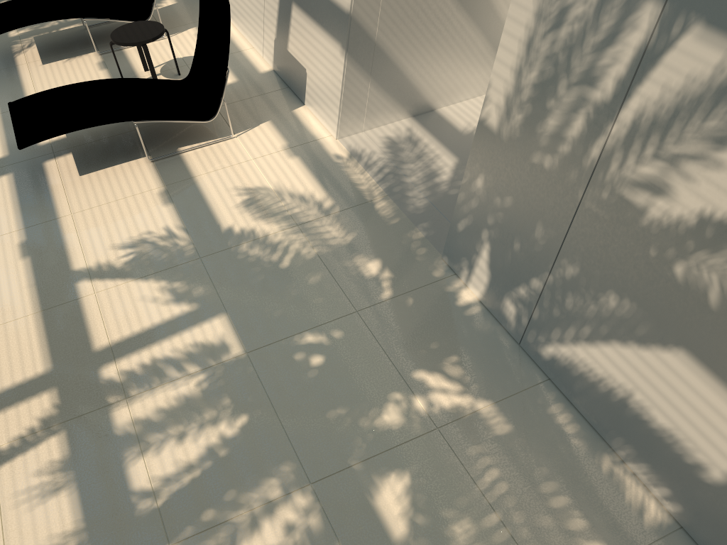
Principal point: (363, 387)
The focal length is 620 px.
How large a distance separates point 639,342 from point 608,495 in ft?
2.75

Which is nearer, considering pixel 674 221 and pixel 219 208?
pixel 674 221

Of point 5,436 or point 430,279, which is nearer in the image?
point 5,436

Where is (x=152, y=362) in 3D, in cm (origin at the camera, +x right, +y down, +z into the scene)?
(-142, -17, 417)

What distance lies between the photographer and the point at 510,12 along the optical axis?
3.47 meters

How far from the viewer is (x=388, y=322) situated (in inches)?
168

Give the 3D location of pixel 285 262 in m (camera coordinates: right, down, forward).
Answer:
(-0.59, -0.95, 4.73)

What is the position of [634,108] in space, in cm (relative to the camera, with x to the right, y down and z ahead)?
(127, -131, 291)

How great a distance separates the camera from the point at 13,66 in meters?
7.27

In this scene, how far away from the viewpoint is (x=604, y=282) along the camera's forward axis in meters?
3.30

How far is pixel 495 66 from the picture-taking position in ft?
12.1

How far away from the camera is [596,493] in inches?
132

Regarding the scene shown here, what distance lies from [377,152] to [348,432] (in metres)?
3.09

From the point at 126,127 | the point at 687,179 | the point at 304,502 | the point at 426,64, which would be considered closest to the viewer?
the point at 687,179

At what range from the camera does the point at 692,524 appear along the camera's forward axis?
10.3 ft

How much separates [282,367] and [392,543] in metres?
1.43

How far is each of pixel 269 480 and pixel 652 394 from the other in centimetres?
211

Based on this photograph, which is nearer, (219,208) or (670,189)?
(670,189)

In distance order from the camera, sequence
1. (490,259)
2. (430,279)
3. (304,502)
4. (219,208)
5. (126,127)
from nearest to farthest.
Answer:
(304,502) → (490,259) → (430,279) → (219,208) → (126,127)

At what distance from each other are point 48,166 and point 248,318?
3.04 m

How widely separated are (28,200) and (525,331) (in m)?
4.47

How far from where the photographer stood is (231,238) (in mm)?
4961

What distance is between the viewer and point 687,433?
3.05 m
